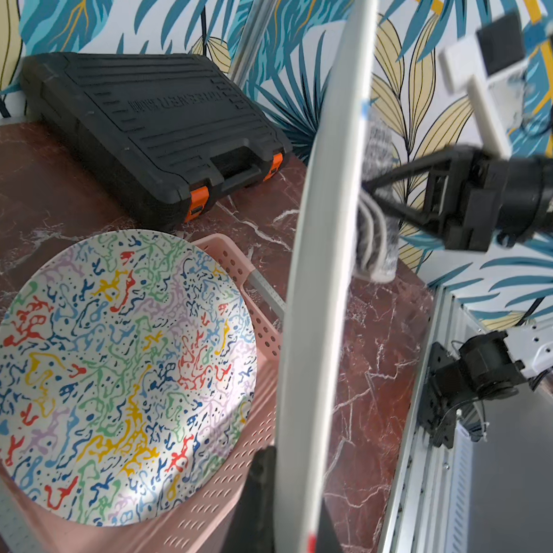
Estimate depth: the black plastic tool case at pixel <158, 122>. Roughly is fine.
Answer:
It's about 476 mm away.
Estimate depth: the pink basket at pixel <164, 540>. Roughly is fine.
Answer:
It's about 276 mm away.
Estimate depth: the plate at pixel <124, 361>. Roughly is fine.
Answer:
It's about 299 mm away.
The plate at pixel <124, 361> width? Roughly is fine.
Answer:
247 mm, roughly.
